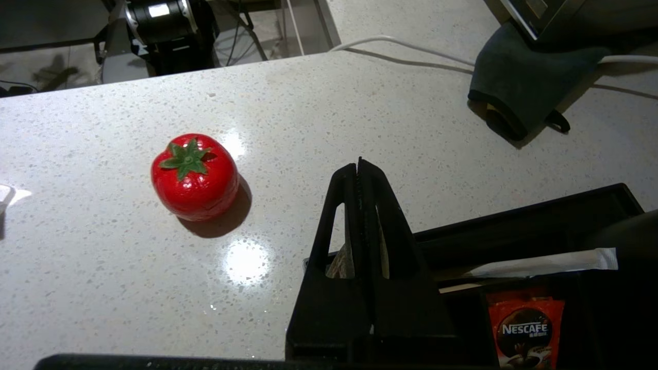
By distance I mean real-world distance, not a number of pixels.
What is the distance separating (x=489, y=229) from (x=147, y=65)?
1284mm

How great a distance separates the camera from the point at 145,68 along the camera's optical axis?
1.19 m

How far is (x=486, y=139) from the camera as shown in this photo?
39.2cm

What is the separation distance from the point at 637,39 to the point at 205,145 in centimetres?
57.6

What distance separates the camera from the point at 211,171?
0.29 metres

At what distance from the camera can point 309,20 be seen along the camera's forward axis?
780 millimetres

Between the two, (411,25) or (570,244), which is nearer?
(570,244)

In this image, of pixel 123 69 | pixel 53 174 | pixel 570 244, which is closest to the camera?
pixel 570 244

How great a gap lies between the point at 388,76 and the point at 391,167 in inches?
5.20

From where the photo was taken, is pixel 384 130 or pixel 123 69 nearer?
pixel 384 130

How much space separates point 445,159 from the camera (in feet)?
1.24

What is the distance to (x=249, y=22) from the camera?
1364 millimetres

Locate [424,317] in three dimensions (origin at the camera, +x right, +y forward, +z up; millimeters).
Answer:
(21, 71, -29)

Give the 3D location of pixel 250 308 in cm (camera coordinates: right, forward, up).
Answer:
(-7.2, 30.2, -11.3)

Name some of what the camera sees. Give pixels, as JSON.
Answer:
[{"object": "tray", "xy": [525, 225]}]

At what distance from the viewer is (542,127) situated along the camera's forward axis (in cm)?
40.3

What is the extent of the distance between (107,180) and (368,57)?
341 mm

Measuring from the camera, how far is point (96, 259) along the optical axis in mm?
315
